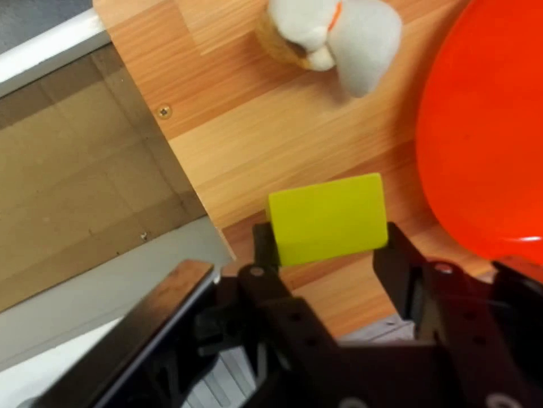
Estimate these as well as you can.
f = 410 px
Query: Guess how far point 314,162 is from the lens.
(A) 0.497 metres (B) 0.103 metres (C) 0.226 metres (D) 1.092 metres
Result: (C)
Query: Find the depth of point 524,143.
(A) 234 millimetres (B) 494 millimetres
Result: (A)
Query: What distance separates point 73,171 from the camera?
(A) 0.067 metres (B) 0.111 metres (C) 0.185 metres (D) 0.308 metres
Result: (D)
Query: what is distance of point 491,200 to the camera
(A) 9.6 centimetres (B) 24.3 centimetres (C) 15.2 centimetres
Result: (B)
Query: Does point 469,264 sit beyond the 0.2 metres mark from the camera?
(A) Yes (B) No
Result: (A)
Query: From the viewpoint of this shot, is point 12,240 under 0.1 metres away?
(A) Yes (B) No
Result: (B)
